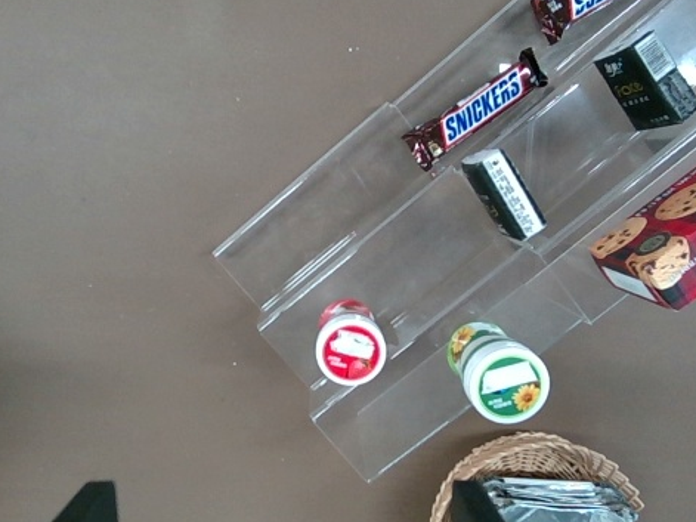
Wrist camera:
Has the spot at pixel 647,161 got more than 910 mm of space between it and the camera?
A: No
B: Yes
A: No

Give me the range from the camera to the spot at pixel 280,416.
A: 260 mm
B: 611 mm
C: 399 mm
B: 611 mm

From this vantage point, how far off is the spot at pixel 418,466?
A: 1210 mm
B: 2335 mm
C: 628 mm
C: 628 mm

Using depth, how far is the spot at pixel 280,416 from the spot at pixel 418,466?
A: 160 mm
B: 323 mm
A: 160 mm

